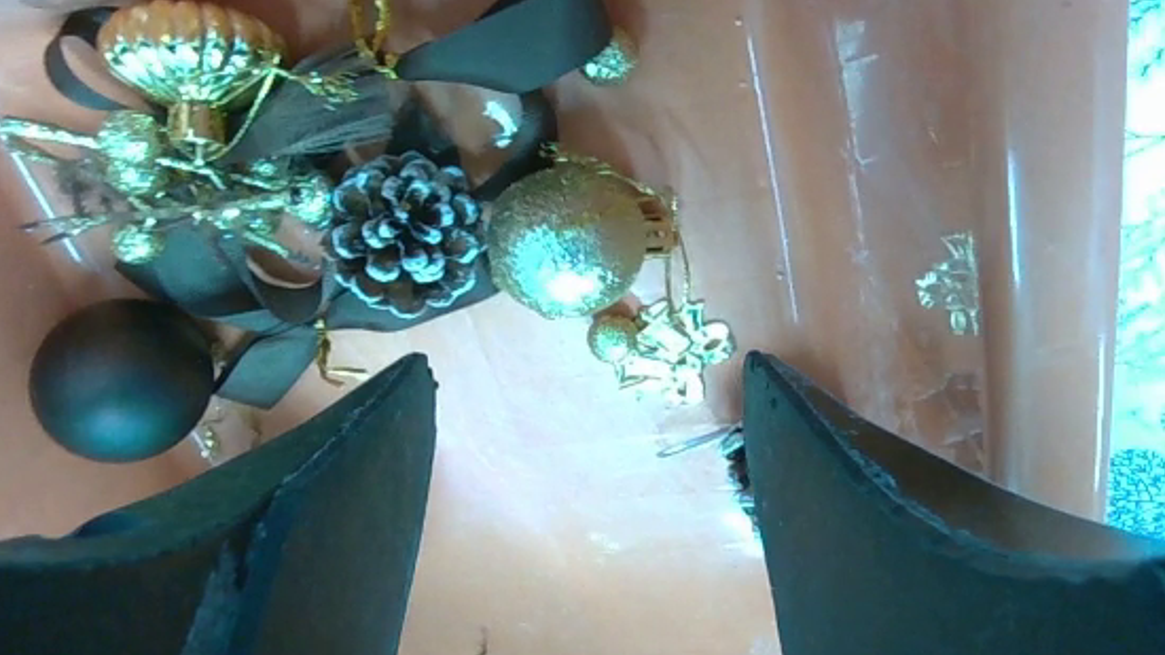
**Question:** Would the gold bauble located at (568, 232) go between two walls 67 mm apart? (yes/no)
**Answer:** yes

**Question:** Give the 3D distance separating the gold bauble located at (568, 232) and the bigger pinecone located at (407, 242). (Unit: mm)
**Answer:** 41 mm

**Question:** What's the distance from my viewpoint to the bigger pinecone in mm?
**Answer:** 202 mm

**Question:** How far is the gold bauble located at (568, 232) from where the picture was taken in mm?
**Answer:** 191 mm

